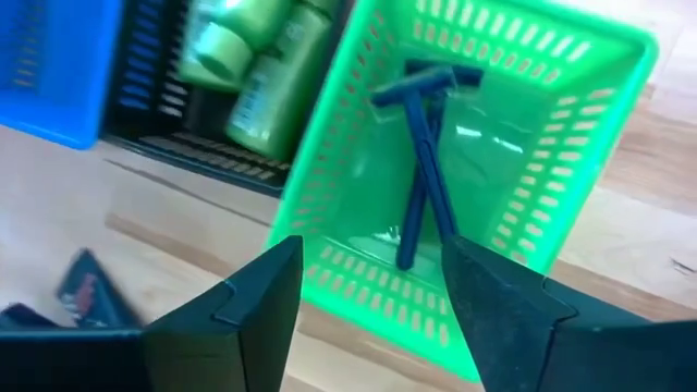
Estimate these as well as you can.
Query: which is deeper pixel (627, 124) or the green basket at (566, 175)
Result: Looks like pixel (627, 124).
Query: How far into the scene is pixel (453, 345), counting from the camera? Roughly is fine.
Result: That's 0.14m.
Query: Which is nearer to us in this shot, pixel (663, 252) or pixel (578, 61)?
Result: Pixel (578, 61), it seems.
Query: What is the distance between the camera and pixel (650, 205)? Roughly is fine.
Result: 0.18m from the camera.
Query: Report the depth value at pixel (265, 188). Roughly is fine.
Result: 0.17m, roughly.
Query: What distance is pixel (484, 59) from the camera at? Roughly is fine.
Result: Depth: 0.18m.
